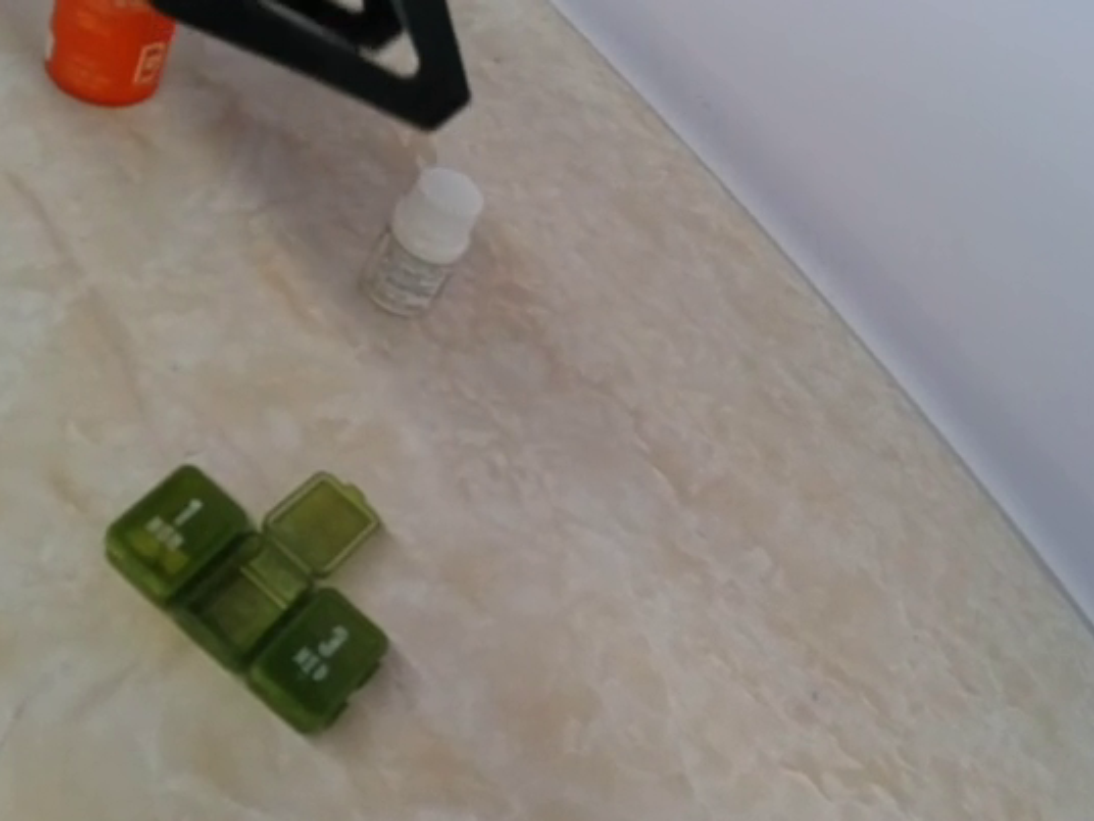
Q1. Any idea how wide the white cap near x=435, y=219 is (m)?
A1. 0.030 m.

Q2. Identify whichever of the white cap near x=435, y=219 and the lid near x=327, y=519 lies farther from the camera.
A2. The white cap.

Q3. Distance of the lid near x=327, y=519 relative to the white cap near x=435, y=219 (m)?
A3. 0.131 m.

